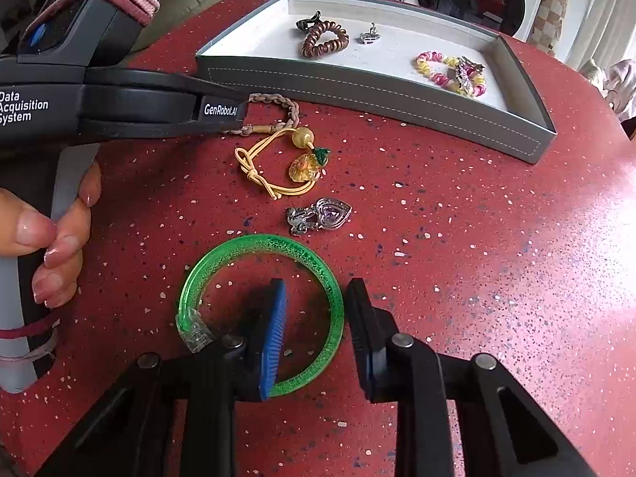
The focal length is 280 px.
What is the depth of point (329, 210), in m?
0.148
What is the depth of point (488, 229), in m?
0.148
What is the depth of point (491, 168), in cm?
17.3
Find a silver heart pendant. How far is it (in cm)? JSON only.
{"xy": [320, 215], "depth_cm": 14.7}
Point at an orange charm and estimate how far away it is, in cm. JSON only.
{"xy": [277, 166], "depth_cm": 17.2}
